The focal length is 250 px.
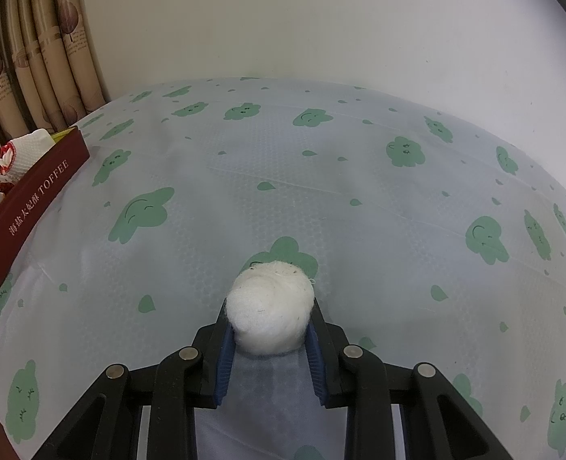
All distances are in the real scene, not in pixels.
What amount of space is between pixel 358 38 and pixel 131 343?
466 millimetres

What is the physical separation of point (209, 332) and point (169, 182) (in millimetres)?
157

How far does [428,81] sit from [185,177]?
386 mm

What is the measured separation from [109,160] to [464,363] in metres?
0.377

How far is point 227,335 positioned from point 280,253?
0.226 feet

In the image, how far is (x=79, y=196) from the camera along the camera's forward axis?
7.85 inches

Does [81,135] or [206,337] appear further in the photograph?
[81,135]

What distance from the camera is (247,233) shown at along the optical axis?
15.9 centimetres

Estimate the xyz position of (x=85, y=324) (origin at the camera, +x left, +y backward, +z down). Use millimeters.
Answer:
(122, -111, 57)

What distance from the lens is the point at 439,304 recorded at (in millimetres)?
120

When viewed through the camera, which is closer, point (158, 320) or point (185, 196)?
point (158, 320)

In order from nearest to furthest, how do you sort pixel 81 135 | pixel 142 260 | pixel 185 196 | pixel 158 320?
pixel 158 320, pixel 142 260, pixel 185 196, pixel 81 135

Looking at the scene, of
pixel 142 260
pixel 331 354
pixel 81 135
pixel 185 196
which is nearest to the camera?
pixel 331 354

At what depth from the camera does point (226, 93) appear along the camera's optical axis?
367 millimetres

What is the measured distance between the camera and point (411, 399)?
0.184 feet

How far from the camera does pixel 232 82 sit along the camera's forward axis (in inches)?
16.05

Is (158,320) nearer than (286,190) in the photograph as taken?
Yes

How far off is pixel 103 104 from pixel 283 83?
0.693 meters

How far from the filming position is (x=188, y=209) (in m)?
0.176

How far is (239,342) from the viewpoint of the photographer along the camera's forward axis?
95 mm

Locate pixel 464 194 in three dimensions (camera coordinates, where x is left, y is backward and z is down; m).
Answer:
(-0.174, -0.191, -0.037)

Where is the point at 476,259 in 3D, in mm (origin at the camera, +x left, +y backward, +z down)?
(-140, -141, 19)

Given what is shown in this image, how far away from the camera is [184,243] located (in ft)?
0.504
